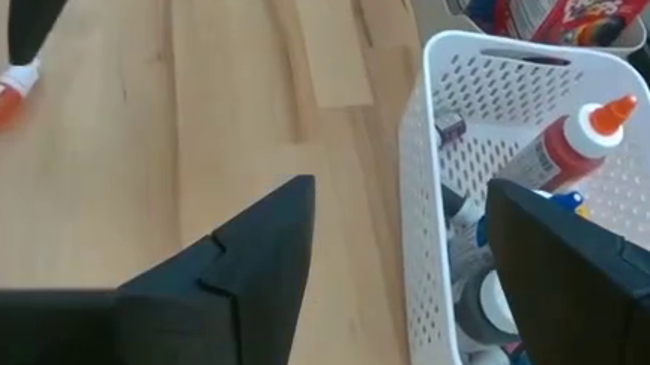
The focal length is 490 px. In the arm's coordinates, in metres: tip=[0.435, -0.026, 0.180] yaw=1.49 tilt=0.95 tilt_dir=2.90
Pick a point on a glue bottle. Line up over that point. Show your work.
Glue bottle: at (568, 144)
Spot straight below the gripper: (310, 328)
Offset right in the image ≈ 0.128 m
Offset up in the image ≈ 0.085 m
Image right, in the arm's axes = (cos(yaw), sin(yaw)) = (cos(1.49), sin(1.49)) = (0.081, 0.997)
Image up, in the arm's axes = (-sin(yaw), cos(yaw)) = (-0.997, 0.081)
Move = offset right * image right + offset up * image up = 0.128 * (0.081, 0.997) + 0.085 * (-0.997, 0.081) = (-0.074, 0.135) m
New position = tip + move = (0.435, -0.026) + (-0.074, 0.135) = (0.361, 0.109) m
Length of the move = sqrt((-0.074)^2 + 0.135^2) = 0.154 m
Already lined up (within 0.02 m)? 0.154 >= 0.02, so no
